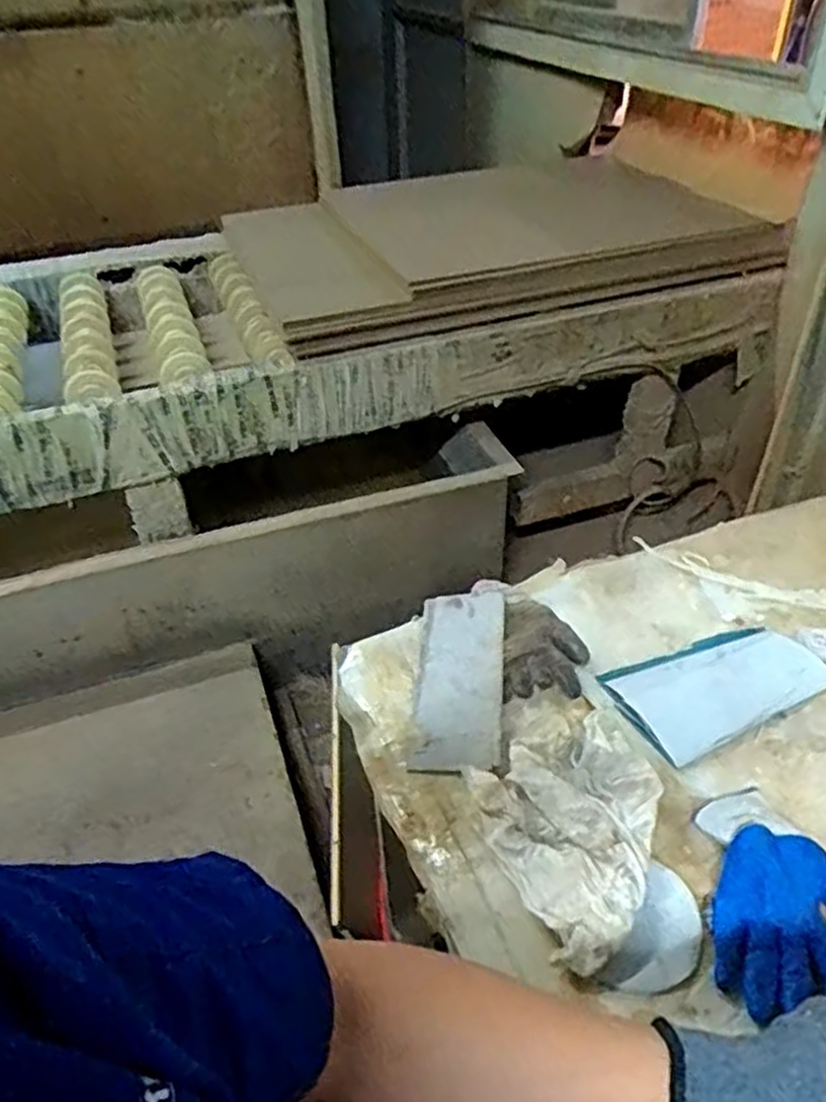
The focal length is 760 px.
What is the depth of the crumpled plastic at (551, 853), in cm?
67.8
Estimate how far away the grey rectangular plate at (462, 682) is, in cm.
84.3
